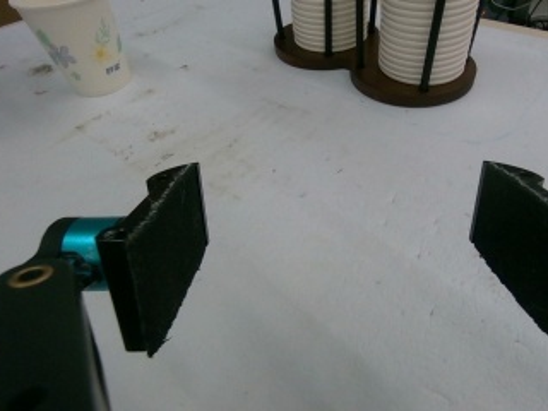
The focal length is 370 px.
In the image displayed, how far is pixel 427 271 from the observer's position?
183 millimetres

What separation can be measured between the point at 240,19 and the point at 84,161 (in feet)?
0.90

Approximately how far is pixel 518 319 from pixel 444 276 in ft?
0.12

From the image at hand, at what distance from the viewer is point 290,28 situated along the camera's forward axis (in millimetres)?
391

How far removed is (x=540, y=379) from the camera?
0.14 metres

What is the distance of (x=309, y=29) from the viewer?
339 millimetres

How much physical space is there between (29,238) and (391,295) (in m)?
0.21

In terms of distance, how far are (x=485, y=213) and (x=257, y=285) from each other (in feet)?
0.40

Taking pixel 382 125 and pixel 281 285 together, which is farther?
pixel 382 125

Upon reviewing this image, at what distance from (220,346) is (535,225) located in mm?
139

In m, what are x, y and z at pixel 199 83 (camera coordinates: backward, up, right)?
(-0.353, 0.114, -0.068)

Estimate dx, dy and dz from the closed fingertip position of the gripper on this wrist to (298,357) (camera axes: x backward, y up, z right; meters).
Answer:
(-0.053, -0.061, -0.008)

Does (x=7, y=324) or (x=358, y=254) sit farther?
(x=358, y=254)

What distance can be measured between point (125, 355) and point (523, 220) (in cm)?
17.1

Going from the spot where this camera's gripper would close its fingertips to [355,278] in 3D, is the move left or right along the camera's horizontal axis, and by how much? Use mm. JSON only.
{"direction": "right", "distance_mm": 22}

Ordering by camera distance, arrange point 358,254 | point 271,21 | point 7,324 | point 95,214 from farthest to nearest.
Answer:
point 271,21
point 95,214
point 358,254
point 7,324

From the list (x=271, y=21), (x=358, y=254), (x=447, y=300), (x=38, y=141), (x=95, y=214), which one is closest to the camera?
(x=447, y=300)

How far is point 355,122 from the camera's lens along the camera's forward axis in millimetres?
281

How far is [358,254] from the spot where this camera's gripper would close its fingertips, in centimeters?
9.2

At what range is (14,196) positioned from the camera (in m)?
0.27

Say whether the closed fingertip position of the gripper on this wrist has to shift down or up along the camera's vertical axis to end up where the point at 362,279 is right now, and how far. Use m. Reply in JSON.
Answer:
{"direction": "down", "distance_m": 0.031}

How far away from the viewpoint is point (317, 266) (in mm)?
196

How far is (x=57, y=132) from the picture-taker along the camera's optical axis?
32.1cm

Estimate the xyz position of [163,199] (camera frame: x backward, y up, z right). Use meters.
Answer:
(-0.090, 0.001, -0.025)

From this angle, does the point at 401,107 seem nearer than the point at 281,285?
No

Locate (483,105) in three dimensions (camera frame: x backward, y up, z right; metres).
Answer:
(-0.275, 0.078, 0.164)

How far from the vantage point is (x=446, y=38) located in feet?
0.85
